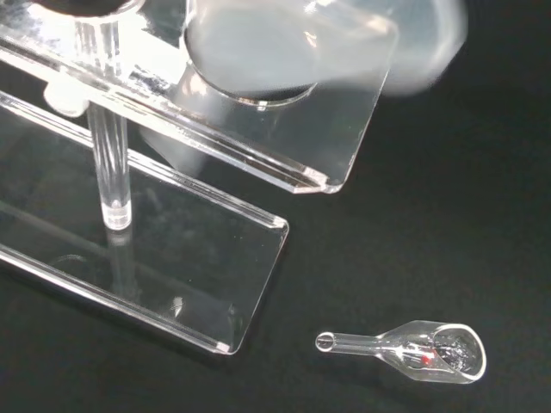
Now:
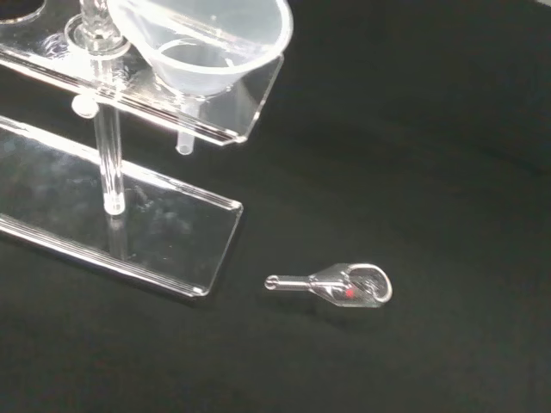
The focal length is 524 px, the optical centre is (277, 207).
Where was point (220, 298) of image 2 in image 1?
[253, 355]
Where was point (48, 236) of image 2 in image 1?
[27, 255]
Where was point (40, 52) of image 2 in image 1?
out of view
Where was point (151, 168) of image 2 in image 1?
[169, 164]
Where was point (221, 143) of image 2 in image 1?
[295, 189]
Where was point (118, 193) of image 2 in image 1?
[123, 203]
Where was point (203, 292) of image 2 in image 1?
[231, 351]
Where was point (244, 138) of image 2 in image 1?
[338, 187]
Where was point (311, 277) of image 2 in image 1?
[379, 337]
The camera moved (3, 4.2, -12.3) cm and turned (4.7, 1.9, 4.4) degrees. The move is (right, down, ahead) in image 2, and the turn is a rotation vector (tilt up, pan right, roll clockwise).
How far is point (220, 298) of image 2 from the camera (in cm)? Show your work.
Same point in image 1: (253, 355)
Lens distortion: small
Corrected for the turn = (253, 355) rotated by (-4.7, -1.9, -4.4) degrees = (248, 405)
Shift in y = 405 - 298 = 107 px
Pixels from centre = 405 - 207 = 198 px
Depth = (focal length · move down - pixels from centre · move ahead) / shift = (524 · 4.2 - 198 · (-12.3)) / 107 = (2200.8 - (-2435.4)) / 107 = 4636.2 / 107 = 43.3 cm
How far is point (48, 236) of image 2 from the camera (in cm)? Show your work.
Same point in image 1: (27, 255)
Lens distortion: small
Corrected for the turn = (27, 255) rotated by (-4.7, -1.9, -4.4) degrees = (8, 320)
Shift in y = 320 - 236 = 84 px
Pixels from centre = 320 - 207 = 113 px
Depth = (focal length · move down - pixels from centre · move ahead) / shift = (524 · 4.2 - 113 · (-12.3)) / 84 = (2200.8 - (-1389.9)) / 84 = 3590.7 / 84 = 42.7 cm
